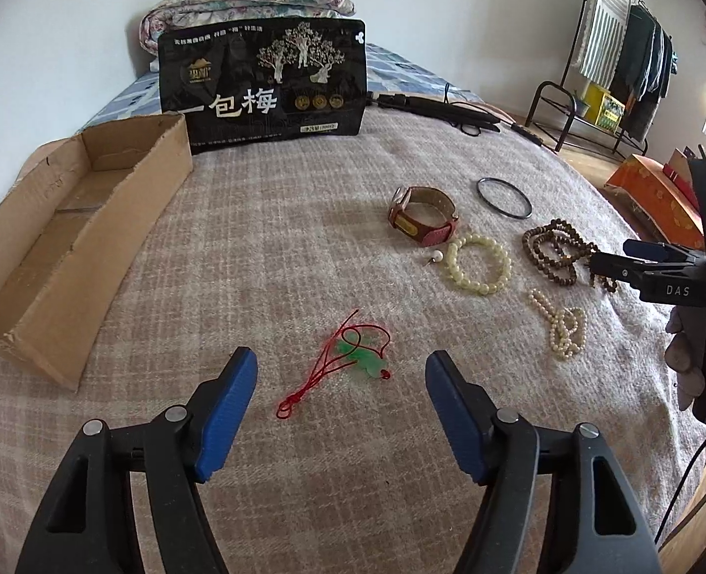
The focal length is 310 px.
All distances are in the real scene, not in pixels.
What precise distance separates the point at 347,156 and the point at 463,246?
0.160 metres

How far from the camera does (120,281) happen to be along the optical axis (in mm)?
172

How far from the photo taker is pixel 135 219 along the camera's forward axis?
0.179 metres

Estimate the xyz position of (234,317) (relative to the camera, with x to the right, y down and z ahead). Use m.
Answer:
(-0.072, 0.019, 0.175)

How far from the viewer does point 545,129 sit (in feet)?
5.094

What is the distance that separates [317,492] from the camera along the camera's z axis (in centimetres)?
12.2

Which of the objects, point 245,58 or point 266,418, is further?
point 245,58

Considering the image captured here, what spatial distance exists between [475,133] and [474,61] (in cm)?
158.6

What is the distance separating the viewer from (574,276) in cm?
23.0

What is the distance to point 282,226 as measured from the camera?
0.230 meters

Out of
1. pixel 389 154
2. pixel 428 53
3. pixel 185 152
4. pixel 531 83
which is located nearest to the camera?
pixel 185 152

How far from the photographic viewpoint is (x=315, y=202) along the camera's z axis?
252 millimetres

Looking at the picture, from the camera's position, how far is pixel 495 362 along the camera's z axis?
6.92 inches

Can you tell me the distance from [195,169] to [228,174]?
4.2 centimetres

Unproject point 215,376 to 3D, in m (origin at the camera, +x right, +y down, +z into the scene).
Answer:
(-0.075, 0.050, 0.151)

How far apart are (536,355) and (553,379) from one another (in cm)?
2.3

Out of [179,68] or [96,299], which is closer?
[96,299]
